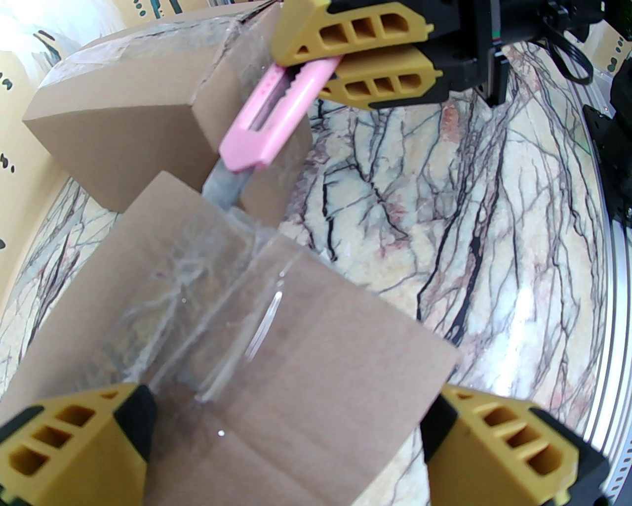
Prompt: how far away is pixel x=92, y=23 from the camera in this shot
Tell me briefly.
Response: Pixel x=92, y=23 sits about 36.6 cm away.

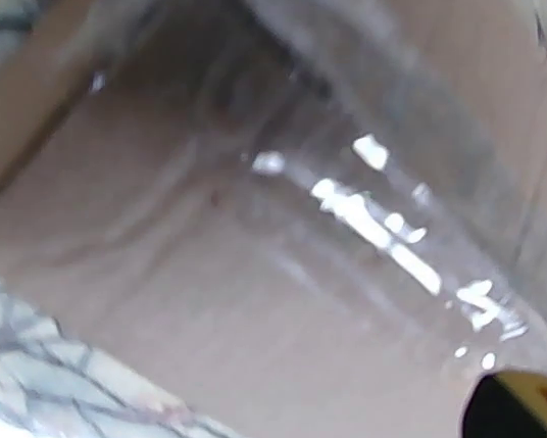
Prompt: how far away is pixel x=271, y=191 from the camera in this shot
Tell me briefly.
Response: Pixel x=271, y=191 sits about 13.1 cm away.

